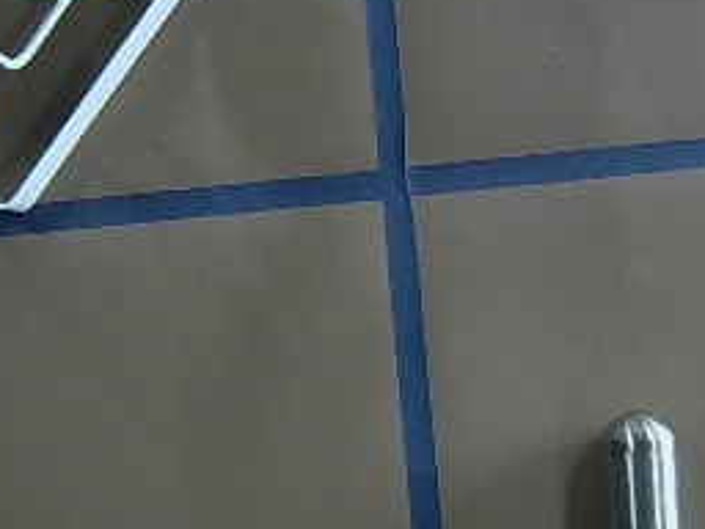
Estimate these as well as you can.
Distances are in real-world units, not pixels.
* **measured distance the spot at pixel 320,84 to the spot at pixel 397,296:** 7.4 centimeters
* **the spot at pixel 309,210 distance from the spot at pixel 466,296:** 5.8 centimeters
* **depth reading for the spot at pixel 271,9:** 42.4 centimeters
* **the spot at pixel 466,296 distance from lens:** 41.0 centimeters
